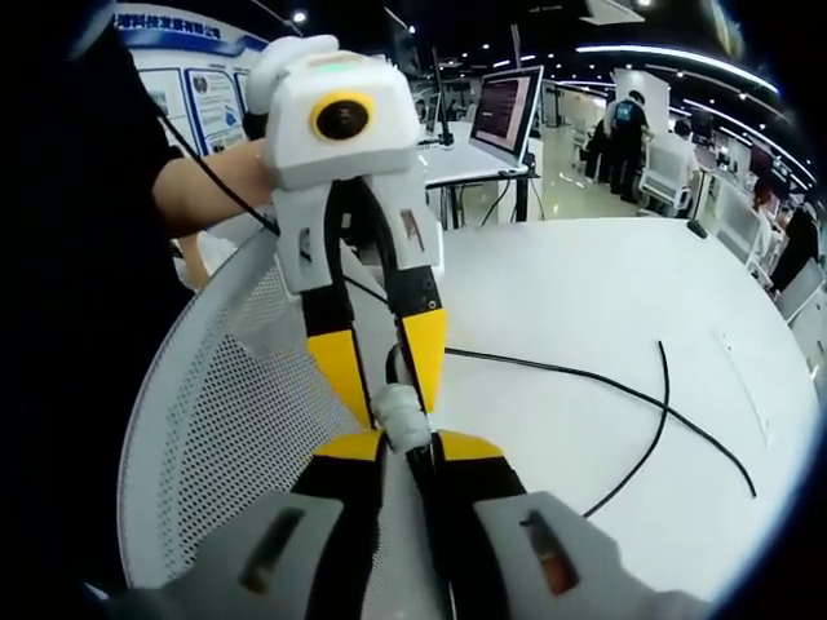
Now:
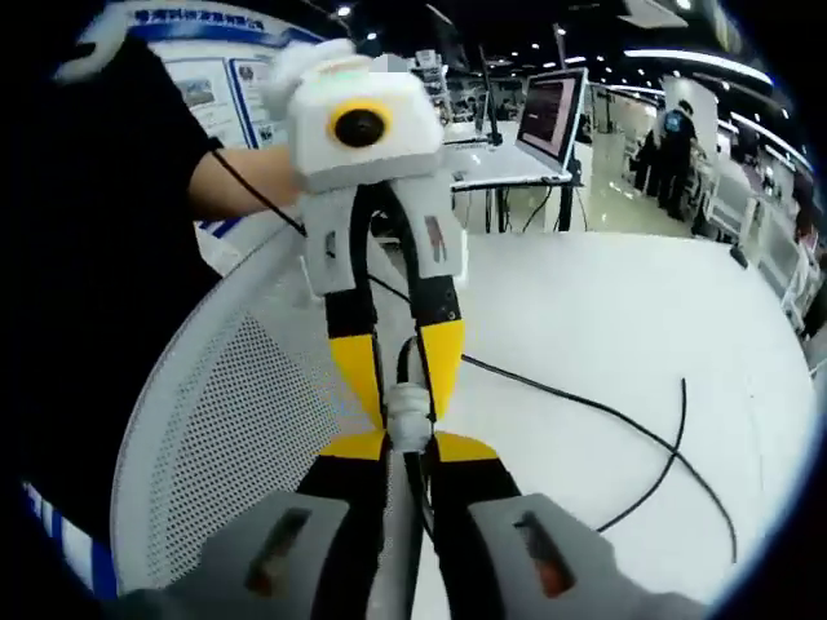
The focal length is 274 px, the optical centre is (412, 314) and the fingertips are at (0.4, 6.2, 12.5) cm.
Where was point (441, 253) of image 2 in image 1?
[418, 245]
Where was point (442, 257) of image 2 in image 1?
[419, 249]
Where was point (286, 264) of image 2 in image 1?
[261, 269]
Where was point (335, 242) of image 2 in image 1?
[309, 239]
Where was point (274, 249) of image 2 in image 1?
[249, 254]
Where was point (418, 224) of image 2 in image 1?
[393, 218]
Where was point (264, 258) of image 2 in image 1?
[240, 264]
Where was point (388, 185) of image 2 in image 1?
[363, 180]
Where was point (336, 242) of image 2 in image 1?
[311, 239]
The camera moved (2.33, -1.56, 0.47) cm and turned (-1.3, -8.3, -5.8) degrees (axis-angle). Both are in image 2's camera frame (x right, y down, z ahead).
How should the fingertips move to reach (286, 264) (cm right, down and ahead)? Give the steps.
Same point in image 1: (261, 269)
Lens distortion: too large to triangulate
Depth by eye ≈ 22.4 cm
Right of the camera ≈ -11.3 cm
Down from the camera ≈ -4.5 cm
Offset = (right, down, depth) − fingertips = (-11.3, -4.5, 22.4) − (0.4, 6.2, 12.5) = (-11.7, -10.7, 9.9) cm
Between the fingers? no
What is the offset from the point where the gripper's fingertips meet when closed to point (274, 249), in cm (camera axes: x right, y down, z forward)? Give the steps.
Same point in image 1: (249, 254)
Lens distortion: too large to triangulate
Depth by eye ≈ 21.3 cm
Right of the camera ≈ -12.0 cm
Down from the camera ≈ -5.6 cm
Offset = (right, down, depth) − fingertips = (-12.0, -5.6, 21.3) − (0.4, 6.2, 12.5) = (-12.4, -11.8, 8.8) cm
Between the fingers? no
